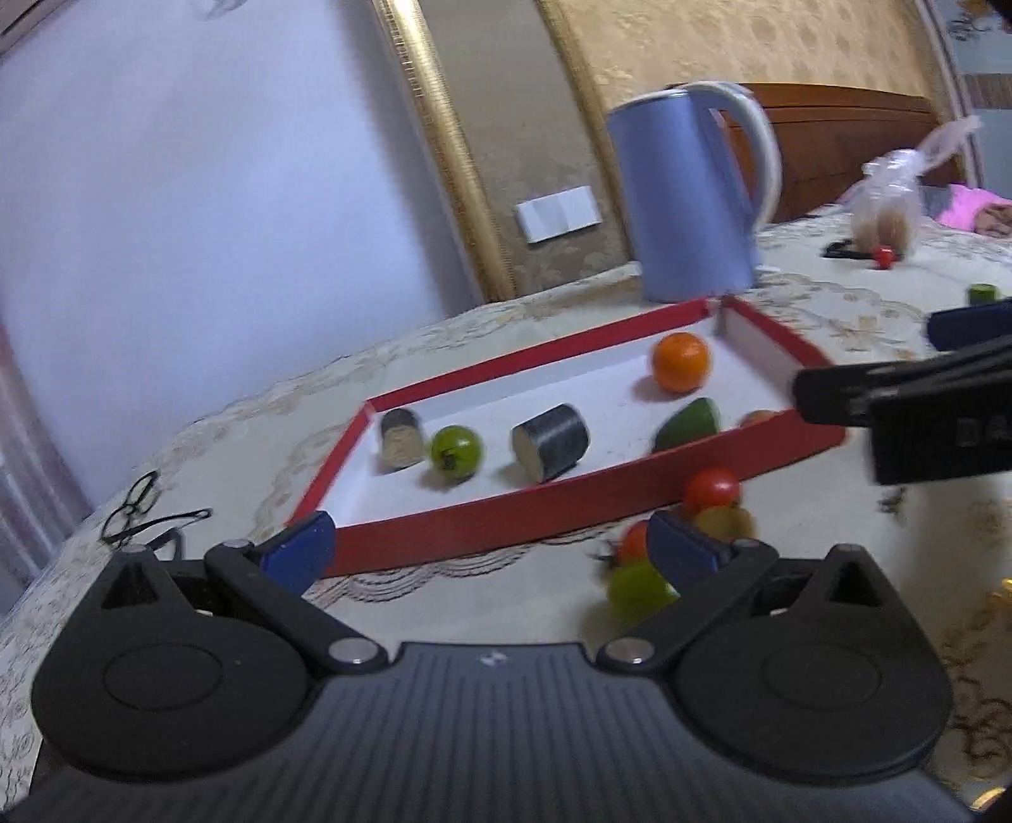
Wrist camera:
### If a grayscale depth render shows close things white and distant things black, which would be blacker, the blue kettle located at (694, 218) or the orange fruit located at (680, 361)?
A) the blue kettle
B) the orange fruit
A

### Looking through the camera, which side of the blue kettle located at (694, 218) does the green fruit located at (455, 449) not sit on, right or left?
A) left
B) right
B

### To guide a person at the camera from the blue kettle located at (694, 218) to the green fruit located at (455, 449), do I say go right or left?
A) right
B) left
B

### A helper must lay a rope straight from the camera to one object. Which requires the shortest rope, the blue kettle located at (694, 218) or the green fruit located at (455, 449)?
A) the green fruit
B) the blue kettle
A

